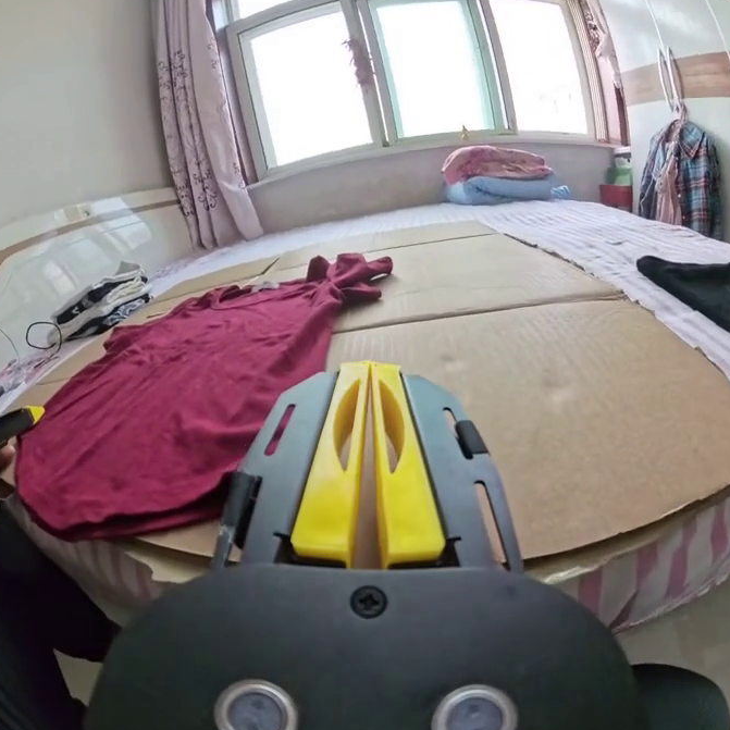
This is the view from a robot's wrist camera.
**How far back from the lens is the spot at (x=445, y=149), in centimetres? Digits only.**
168.5

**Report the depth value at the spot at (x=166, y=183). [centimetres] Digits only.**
170.1

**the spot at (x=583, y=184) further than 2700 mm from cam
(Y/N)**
N.

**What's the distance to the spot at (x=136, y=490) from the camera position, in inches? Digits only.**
6.9

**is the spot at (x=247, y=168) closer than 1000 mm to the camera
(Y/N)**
N.

